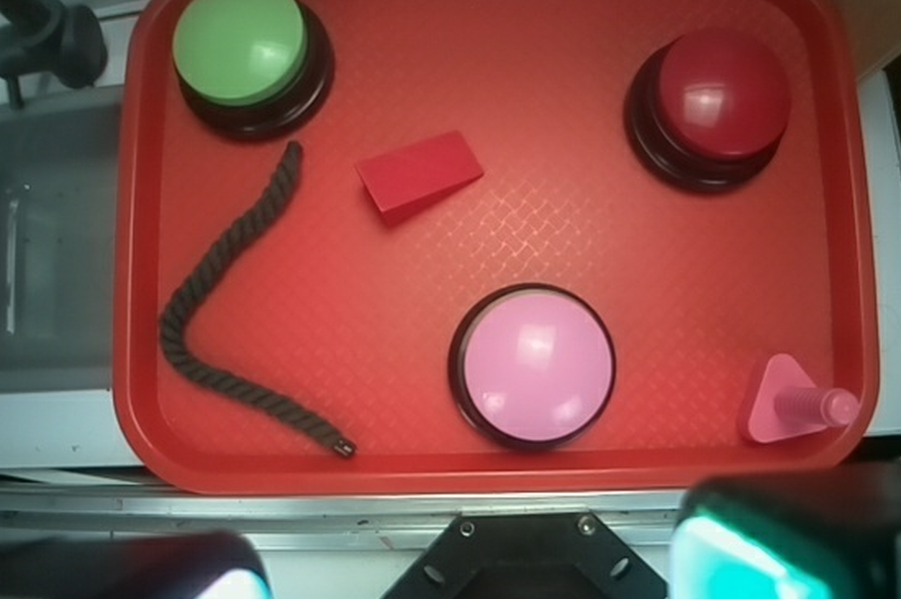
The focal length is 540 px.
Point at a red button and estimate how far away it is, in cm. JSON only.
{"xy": [726, 94], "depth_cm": 26.6}
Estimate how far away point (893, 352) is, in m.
0.300
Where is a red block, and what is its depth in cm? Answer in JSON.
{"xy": [420, 175], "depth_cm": 27.9}
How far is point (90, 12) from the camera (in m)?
0.285
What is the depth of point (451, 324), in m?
0.290
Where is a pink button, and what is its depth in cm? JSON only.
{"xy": [533, 365], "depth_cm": 25.6}
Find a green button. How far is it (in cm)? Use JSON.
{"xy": [241, 43], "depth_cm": 26.2}
